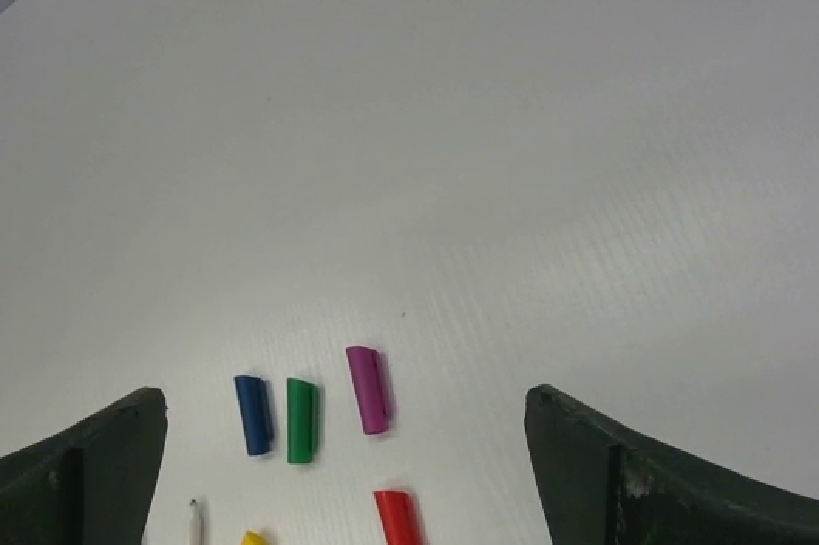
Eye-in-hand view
[request] Is the red cap at (394, 505) farther right than the robot hand?
[a] Yes
[b] No
[reply] [a] Yes
[request] If I jog the gripper right, will it be heading toward the blue cap at (251, 388)?
[a] No
[b] Yes
[reply] [a] No
[request] Which lateral direction decreases the gripper's distance from the green cap at (302, 392)?
[a] left
[b] right
[reply] [a] left
[request] Picture-wise, does getting the green cap at (302, 392) to the red cap at (394, 505) require moving it down or up?
[a] down
[b] up
[reply] [a] down
[request] On the screen, which way vertically is the blue cap at (251, 388) from the red cap at (394, 505)? Up or down?
[a] up
[b] down
[reply] [a] up
[request] do the fingertips overshoot the red cap at (394, 505) when the gripper goes 4.2 centimetres forward?
[a] Yes
[b] No
[reply] [a] Yes
